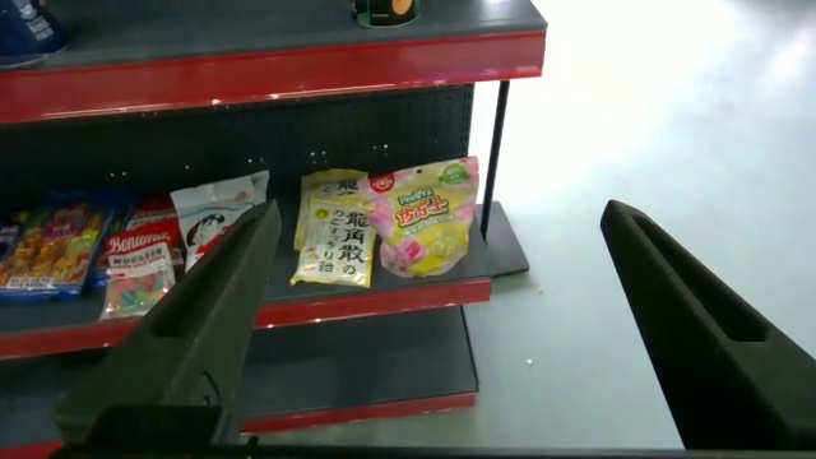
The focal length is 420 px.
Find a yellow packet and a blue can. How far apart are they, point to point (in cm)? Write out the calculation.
Yellow packet: pixel (421, 198), depth ≈ 60.6 cm
Blue can: pixel (32, 33), depth ≈ 33.7 cm
Gap across the image ≈ 34.0 cm
Depth gap = 60.6 - 33.7 = 26.9 cm
Straight-line distance = √(gap across the image² + depth gap²) = √(34.0² + 26.9²) = 43.4 cm
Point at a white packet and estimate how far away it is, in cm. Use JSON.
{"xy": [211, 204], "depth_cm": 74.7}
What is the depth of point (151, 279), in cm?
68.0
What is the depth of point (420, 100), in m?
0.76
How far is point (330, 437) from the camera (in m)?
1.05
